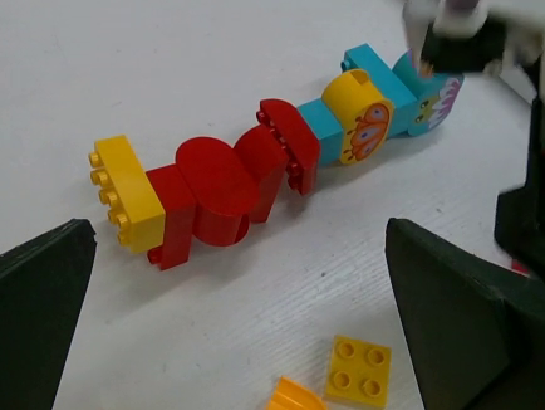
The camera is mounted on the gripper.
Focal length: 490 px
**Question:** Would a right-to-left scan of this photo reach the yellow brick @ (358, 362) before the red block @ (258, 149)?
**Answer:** Yes

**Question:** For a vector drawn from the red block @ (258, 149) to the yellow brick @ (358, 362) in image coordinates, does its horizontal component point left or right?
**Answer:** Right

